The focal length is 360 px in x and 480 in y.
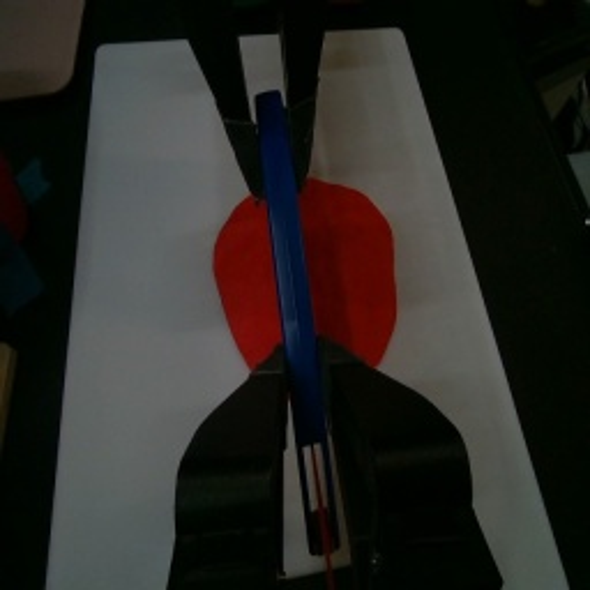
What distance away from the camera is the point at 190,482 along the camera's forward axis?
0.07m

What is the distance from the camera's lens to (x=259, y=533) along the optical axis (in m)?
0.07

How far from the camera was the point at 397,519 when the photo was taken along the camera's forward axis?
71 mm

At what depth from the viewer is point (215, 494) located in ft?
0.23

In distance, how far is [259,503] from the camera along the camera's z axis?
2.75 inches

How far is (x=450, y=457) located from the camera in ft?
0.24

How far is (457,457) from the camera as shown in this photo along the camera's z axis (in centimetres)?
7.3

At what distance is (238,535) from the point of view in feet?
0.23
